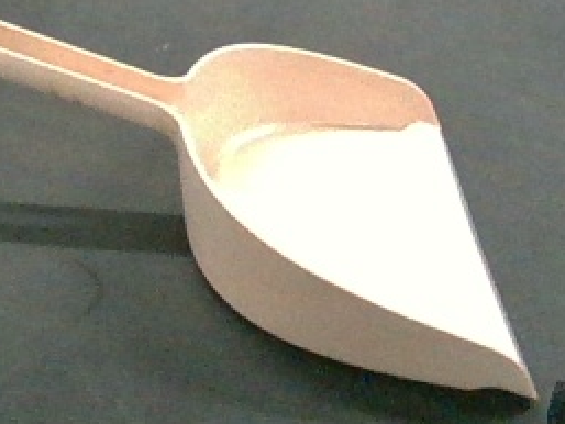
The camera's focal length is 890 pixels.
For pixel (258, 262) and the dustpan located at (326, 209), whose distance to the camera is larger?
the dustpan located at (326, 209)

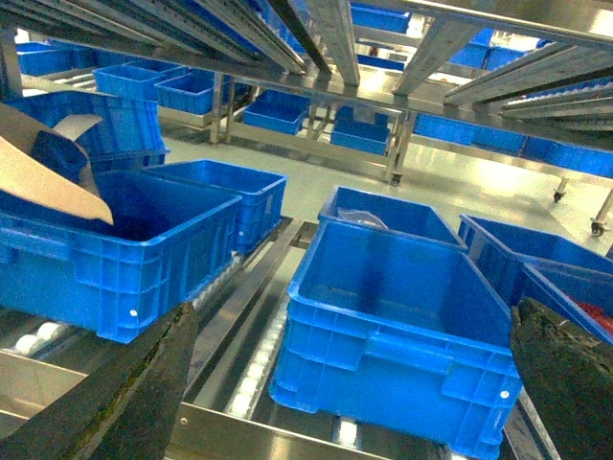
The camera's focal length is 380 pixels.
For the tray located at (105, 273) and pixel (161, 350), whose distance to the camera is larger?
the tray located at (105, 273)

